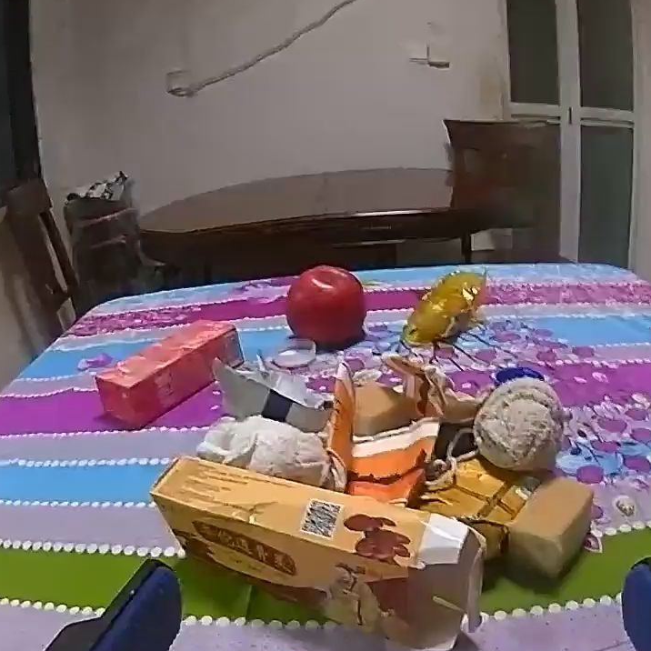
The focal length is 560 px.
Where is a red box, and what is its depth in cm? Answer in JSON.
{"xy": [156, 378], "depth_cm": 41.7}
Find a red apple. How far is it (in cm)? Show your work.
Position in the image: (323, 300)
Edges: (325, 265), (325, 347)
Size in pixels = 347 − 265 = 82 px
True size ≈ 7.8 cm
Distance = focal length × true size / size in pixels = 560 × 7.8 / 82 = 53.3 cm
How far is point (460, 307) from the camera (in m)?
0.523
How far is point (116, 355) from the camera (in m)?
0.542
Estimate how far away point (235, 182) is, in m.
2.097
